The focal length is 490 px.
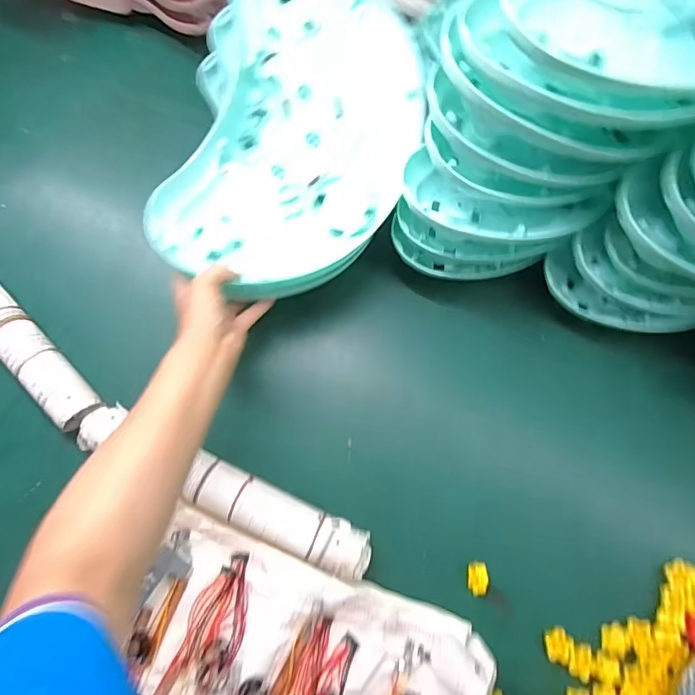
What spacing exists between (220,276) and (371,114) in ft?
0.768

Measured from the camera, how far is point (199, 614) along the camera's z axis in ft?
1.569

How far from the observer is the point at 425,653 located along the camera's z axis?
475mm

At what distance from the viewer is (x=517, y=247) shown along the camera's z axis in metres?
0.513

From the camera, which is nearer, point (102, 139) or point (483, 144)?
point (483, 144)

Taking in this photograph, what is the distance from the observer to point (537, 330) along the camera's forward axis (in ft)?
1.875

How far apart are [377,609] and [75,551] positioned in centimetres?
28.5

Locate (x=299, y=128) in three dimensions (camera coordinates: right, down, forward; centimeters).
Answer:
(-4.9, -22.8, 50.7)

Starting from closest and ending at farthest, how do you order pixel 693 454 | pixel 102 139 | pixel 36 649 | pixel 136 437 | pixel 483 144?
1. pixel 36 649
2. pixel 136 437
3. pixel 483 144
4. pixel 693 454
5. pixel 102 139

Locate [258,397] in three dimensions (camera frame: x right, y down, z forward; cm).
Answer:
(-10.2, 5.7, 56.2)

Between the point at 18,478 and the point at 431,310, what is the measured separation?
0.505 metres

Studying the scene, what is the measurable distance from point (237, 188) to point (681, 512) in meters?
0.605

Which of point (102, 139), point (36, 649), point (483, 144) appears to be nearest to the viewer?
point (36, 649)

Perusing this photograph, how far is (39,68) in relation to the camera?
650mm

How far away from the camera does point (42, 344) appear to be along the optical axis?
0.545 metres

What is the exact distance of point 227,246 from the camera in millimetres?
505

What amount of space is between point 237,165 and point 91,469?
0.315 meters

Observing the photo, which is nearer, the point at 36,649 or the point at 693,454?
the point at 36,649

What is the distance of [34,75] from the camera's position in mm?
646

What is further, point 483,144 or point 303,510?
point 303,510

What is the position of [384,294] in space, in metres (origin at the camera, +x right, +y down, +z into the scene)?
(0.044, -0.063, 0.573)

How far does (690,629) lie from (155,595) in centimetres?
53.4

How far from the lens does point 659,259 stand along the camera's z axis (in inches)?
16.86
